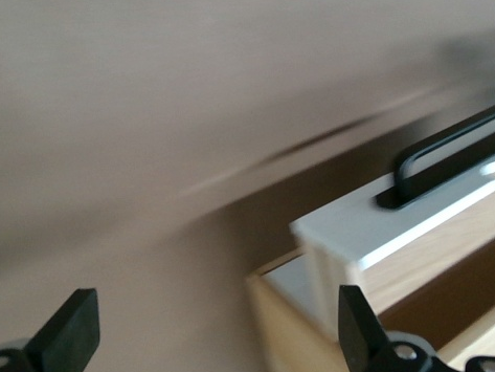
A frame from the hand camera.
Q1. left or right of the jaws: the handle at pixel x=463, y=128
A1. right

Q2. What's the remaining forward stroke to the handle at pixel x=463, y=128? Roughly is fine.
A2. 19cm

